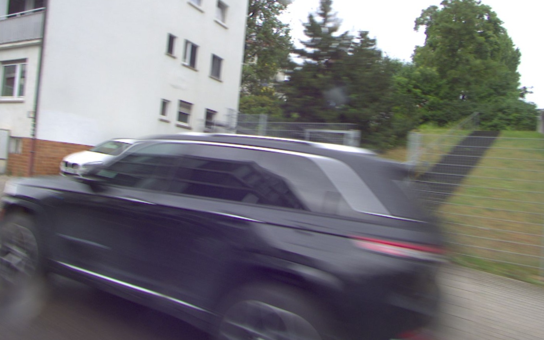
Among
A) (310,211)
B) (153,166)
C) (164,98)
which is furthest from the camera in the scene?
(164,98)

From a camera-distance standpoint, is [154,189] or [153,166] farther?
[153,166]

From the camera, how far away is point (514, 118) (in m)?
32.7

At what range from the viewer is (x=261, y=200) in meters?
2.72

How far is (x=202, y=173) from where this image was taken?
9.94 ft

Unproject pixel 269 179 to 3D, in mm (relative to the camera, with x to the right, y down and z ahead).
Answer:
(-29, 67, 2784)

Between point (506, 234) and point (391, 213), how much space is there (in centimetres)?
893

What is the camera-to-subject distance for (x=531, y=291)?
6.83 meters

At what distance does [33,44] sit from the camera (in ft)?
39.6

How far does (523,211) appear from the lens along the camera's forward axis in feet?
36.2

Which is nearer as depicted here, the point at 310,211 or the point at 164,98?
the point at 310,211

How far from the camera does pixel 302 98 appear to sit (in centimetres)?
1220

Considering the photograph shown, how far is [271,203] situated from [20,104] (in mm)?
13008

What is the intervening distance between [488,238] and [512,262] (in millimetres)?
1211

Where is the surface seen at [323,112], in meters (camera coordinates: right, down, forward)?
(1.60, -1.79, 12.57)

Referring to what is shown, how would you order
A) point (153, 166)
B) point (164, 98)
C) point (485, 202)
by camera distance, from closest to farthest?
point (153, 166) < point (485, 202) < point (164, 98)

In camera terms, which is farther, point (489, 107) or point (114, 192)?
point (489, 107)

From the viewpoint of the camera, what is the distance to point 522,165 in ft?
49.8

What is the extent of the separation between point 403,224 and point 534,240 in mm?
9017

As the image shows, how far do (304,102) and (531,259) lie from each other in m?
6.89

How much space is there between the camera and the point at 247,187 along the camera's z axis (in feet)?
9.50

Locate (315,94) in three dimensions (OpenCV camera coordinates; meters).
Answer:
(1.48, -2.52, 13.57)

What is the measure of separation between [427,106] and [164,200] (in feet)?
117
